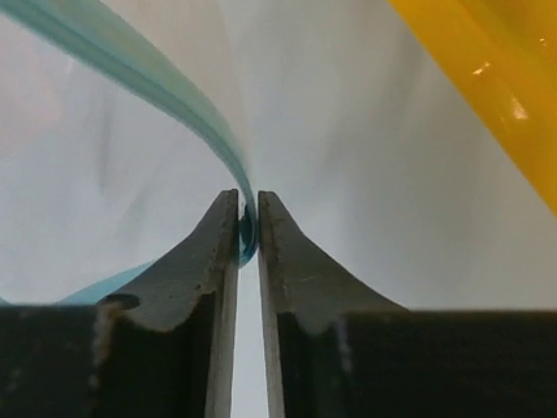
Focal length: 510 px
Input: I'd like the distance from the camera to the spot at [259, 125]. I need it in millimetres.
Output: 228 millimetres
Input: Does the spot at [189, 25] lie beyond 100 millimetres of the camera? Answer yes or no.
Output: yes
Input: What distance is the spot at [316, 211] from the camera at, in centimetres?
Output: 22 centimetres
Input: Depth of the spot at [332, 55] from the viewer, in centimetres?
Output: 21 centimetres
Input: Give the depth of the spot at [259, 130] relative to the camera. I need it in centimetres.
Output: 23 centimetres
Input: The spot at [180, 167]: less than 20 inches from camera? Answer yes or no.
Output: yes
